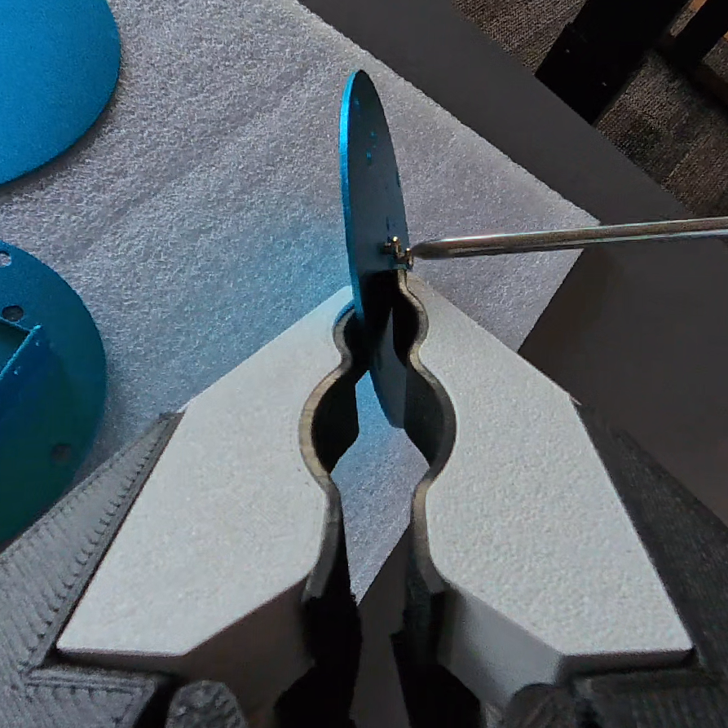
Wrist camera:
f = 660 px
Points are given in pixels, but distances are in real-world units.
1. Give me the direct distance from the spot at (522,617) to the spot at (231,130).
17.2 cm.
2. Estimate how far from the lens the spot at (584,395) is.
19.7 cm.
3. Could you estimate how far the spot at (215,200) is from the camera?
18.6 cm.
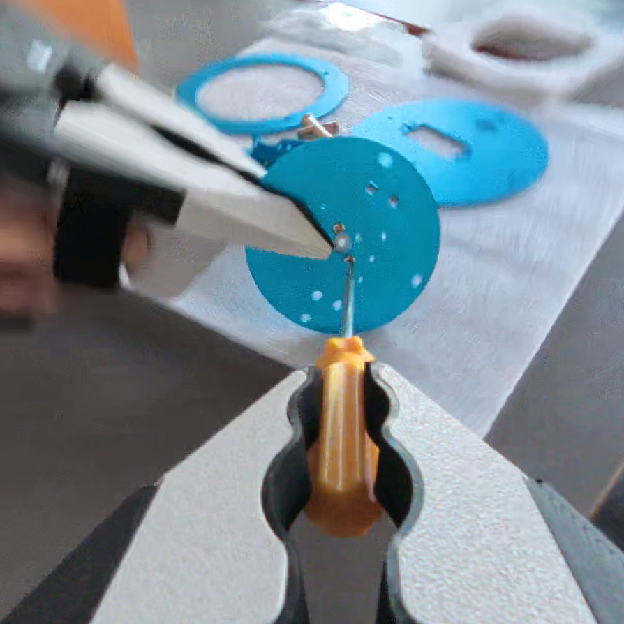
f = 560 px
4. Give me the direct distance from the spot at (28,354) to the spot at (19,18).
13.0 cm.
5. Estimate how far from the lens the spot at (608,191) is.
31.4 cm.
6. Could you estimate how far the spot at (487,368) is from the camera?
22.9 cm.
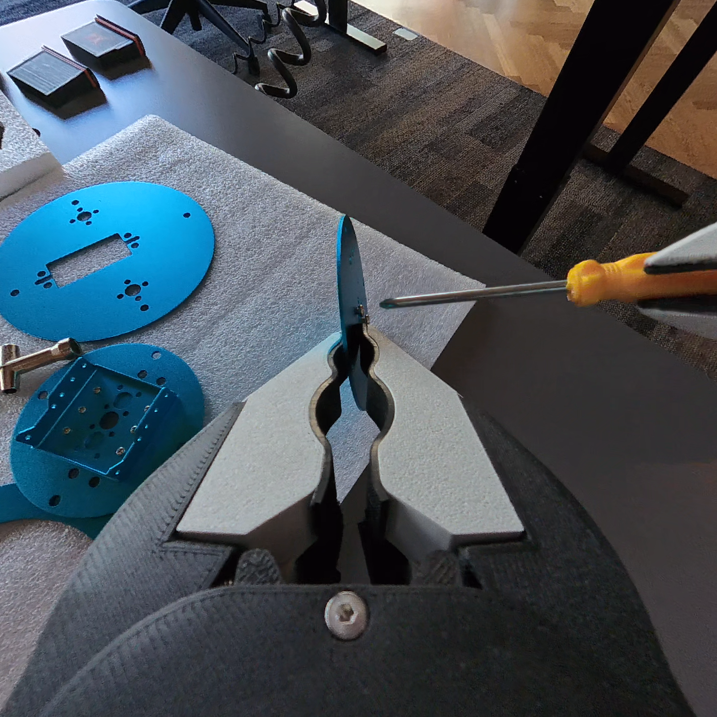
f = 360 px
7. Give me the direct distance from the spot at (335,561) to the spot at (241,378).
9.4 cm.
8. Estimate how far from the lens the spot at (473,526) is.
6.5 cm.
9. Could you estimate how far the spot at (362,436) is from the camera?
16.9 cm.
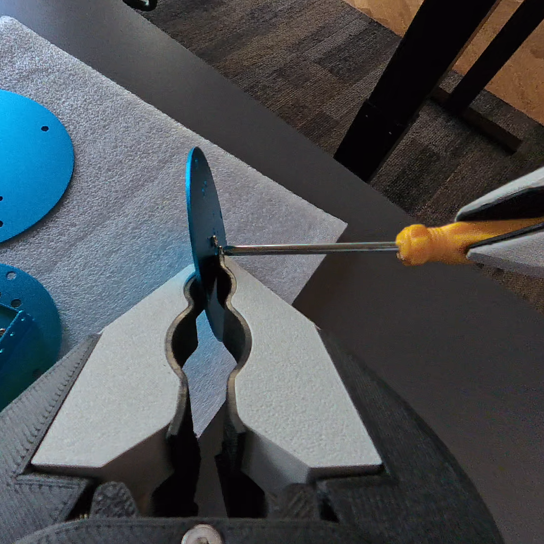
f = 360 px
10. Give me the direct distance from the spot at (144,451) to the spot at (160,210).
15.6 cm.
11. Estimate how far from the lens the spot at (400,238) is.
15.8 cm.
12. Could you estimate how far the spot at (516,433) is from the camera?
19.4 cm.
